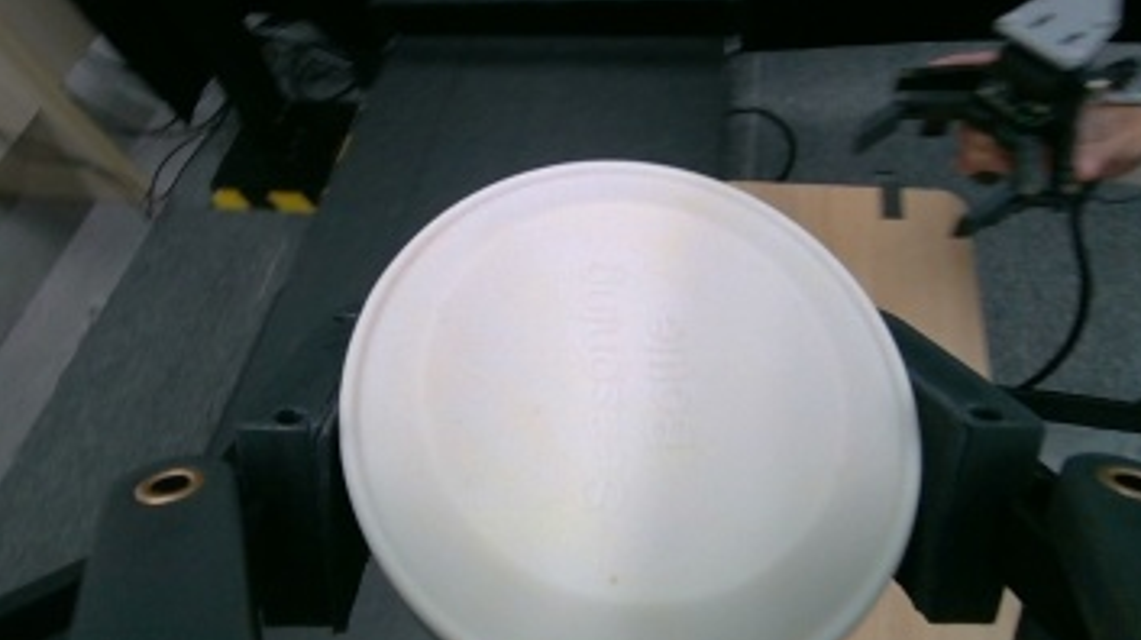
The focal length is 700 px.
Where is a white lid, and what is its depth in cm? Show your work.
Position in the image: (628, 425)
Edges: (341, 425), (916, 425)
Size in the image = 916 − 341 = 575 px
Physical size ≈ 6.2 cm
Distance = focal length × physical size ÷ size in the image = 700 × 6.2 ÷ 575 = 7.5 cm
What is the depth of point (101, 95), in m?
1.740
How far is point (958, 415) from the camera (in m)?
0.073
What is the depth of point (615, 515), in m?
0.073
